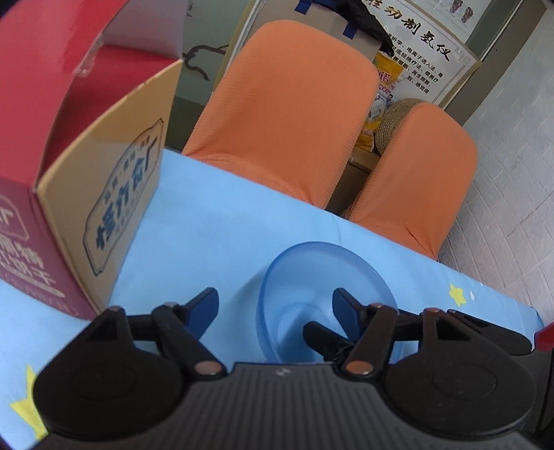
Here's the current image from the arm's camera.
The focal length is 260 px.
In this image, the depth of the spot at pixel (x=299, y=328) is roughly 16.9 cm.
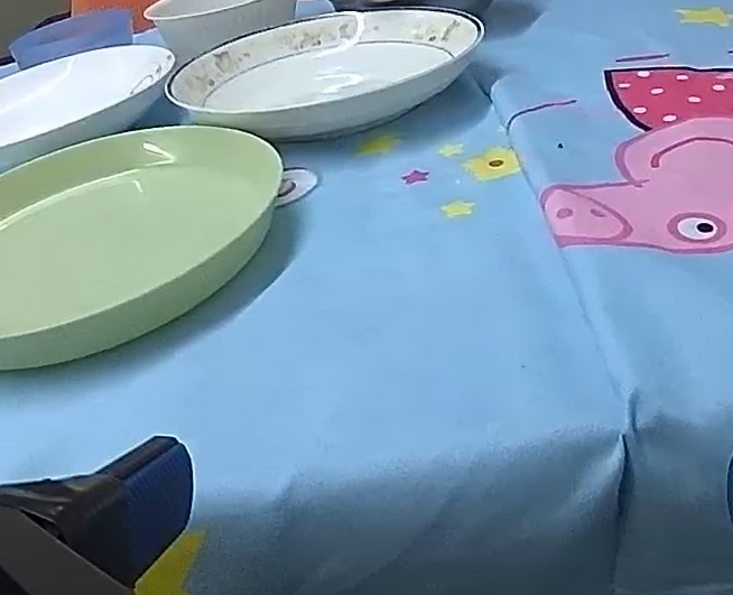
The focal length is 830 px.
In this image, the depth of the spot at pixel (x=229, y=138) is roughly 37.9 cm.
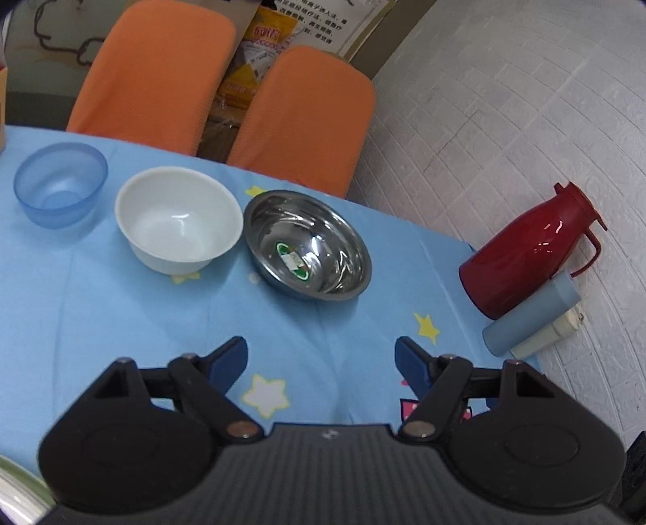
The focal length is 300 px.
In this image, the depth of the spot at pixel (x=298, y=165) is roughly 83.0 cm.
